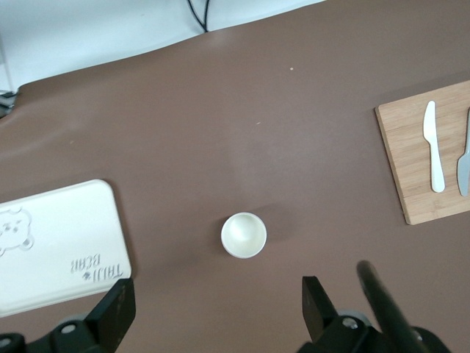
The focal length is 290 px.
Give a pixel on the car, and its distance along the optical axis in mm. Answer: No car visible
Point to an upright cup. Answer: [244, 234]
